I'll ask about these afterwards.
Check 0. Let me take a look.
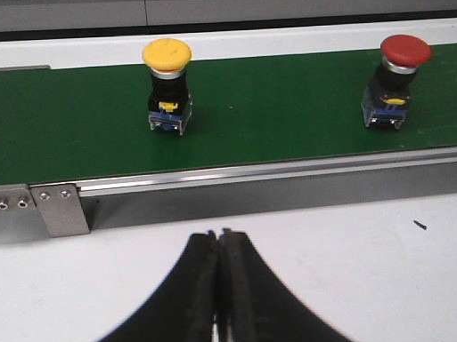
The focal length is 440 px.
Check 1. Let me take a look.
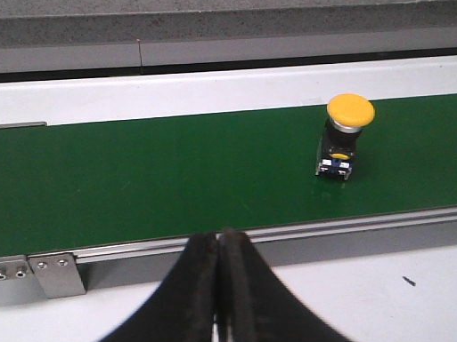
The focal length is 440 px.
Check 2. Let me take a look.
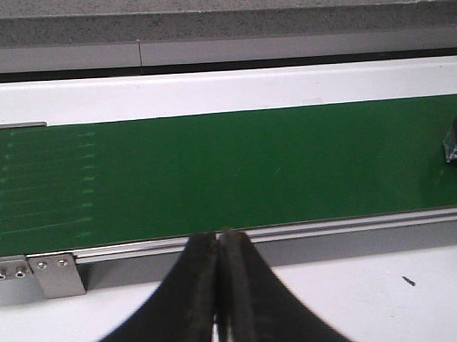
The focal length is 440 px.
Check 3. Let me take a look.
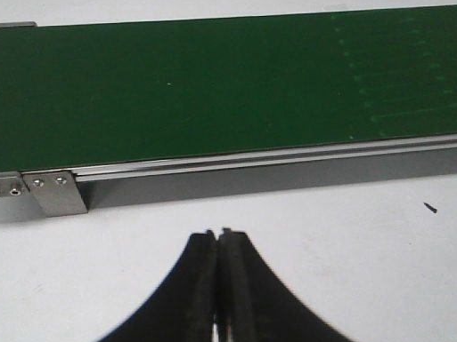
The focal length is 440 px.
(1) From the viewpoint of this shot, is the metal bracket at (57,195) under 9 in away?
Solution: no
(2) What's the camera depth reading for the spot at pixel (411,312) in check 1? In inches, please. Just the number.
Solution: 15.7
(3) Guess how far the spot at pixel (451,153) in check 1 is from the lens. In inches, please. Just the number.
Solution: 17.1
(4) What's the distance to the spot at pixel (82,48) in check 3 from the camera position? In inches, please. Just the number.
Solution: 14.7
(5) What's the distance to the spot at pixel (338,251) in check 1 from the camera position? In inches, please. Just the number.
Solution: 17.2
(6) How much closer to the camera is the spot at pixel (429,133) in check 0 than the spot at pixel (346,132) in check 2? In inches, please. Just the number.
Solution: 2.6
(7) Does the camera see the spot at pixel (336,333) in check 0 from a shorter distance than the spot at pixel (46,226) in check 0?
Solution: yes
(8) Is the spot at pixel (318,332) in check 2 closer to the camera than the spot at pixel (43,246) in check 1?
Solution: yes
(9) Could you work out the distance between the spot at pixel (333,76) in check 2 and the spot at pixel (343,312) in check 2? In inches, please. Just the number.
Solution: 13.7
